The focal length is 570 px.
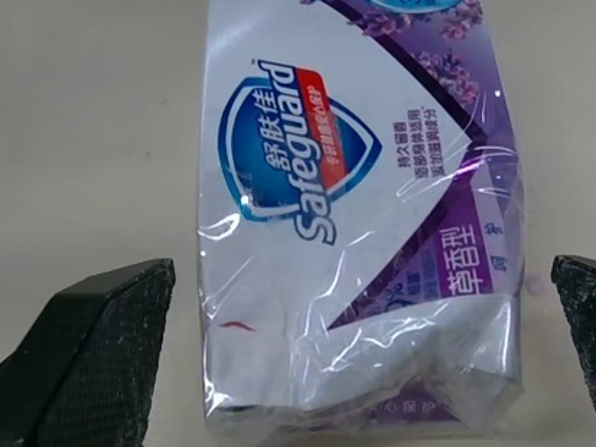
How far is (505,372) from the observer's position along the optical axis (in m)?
0.09

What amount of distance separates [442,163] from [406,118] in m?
0.01

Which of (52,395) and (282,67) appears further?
(282,67)

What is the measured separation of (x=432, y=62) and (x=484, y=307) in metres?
0.05

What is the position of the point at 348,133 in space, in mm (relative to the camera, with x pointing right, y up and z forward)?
(10, 17, 106)

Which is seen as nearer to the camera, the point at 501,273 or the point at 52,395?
the point at 52,395

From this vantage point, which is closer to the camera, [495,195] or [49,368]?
[49,368]

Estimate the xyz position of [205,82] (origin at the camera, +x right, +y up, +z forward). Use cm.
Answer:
(-1.8, 2.8, 11.2)

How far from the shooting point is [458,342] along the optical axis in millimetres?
89

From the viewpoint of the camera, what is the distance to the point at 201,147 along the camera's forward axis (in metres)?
0.10

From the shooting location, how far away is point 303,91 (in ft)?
0.36

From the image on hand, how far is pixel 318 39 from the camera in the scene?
0.381 ft

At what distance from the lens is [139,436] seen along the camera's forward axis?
8.5 cm

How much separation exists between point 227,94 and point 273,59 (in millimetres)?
12

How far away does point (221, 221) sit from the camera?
98mm

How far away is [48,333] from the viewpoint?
0.07 metres

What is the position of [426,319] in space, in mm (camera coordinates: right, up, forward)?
(21, -15, 89)

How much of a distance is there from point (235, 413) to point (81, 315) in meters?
0.03

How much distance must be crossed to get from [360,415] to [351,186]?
40 millimetres

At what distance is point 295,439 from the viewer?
107 millimetres

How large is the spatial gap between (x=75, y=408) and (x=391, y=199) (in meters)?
0.06
